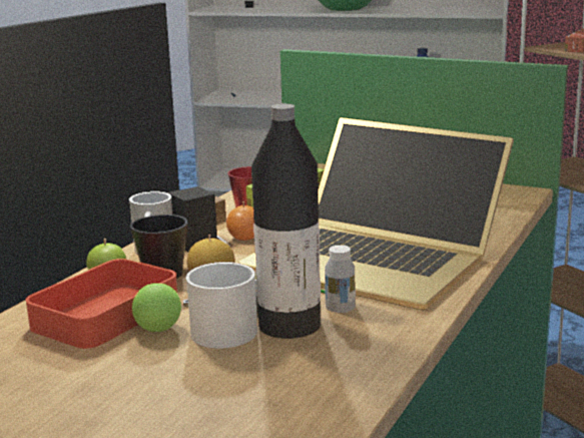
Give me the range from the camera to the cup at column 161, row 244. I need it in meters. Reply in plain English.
About 1.38 metres from the camera.
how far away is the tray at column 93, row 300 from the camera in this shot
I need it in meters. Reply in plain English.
The camera is 1.34 metres from the tray at column 93, row 300.
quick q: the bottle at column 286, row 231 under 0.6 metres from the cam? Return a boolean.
False
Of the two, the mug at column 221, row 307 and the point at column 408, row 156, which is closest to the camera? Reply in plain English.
The mug at column 221, row 307 is in front.
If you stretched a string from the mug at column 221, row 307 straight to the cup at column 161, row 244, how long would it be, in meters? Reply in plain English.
My estimate is 0.25 metres.
